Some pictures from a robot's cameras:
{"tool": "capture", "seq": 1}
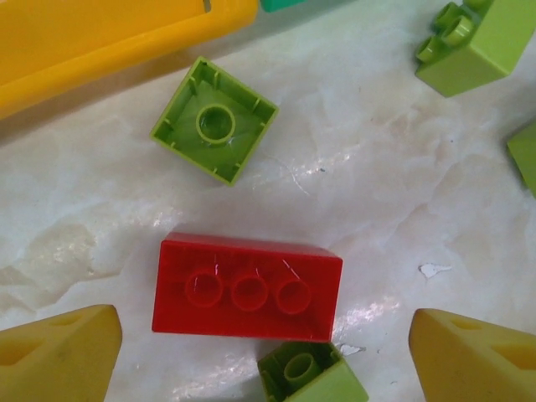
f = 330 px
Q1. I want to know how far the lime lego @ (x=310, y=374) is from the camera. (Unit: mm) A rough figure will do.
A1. 117 mm

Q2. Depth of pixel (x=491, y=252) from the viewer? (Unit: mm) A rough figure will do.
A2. 155 mm

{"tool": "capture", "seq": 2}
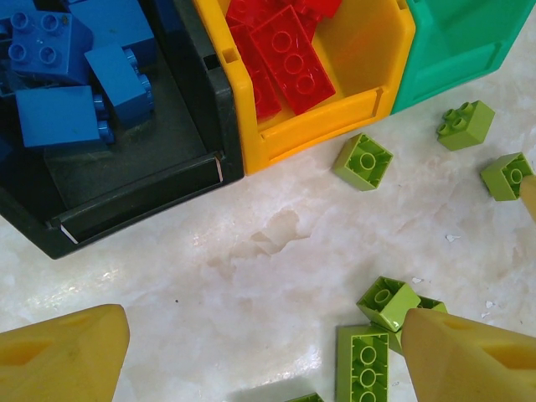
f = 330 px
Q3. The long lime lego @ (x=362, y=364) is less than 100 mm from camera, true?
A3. No

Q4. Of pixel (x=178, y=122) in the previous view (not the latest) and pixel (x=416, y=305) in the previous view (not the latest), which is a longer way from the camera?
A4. Pixel (x=416, y=305) in the previous view (not the latest)

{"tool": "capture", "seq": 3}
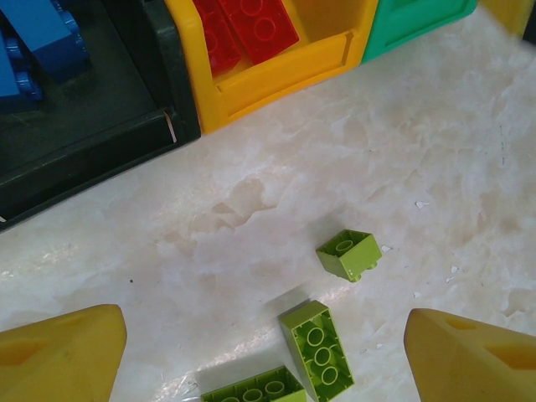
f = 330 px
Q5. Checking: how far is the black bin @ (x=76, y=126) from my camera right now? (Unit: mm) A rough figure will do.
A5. 189 mm

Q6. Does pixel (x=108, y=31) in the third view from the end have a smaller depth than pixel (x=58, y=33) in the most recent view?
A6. Yes

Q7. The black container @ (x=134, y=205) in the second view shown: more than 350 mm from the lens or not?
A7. No

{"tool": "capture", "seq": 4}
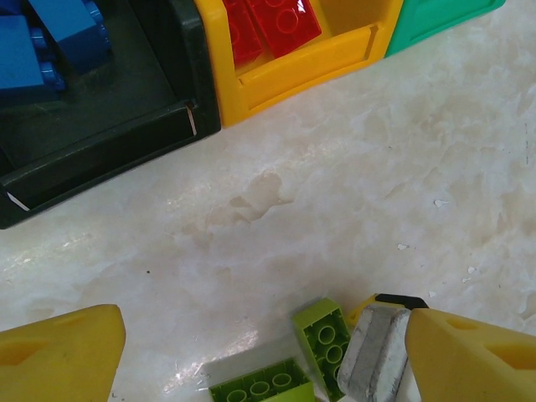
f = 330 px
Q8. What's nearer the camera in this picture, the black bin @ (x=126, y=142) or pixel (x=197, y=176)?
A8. The black bin @ (x=126, y=142)

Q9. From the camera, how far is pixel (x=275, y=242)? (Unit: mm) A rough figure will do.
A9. 233 mm

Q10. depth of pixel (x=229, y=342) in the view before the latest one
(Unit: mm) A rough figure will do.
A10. 227 mm

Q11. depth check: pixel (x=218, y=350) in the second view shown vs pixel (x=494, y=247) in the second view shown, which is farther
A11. Pixel (x=494, y=247) in the second view shown

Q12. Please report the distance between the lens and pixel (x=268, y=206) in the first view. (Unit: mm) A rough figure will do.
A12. 137 mm

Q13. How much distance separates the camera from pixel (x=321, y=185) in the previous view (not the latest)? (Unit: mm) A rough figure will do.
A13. 250 mm

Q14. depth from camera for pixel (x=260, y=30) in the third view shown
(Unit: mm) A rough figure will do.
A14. 198 mm

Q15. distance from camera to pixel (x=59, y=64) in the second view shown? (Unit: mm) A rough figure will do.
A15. 169 mm

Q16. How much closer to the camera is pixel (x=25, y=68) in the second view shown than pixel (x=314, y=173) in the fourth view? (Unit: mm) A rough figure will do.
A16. 72 mm

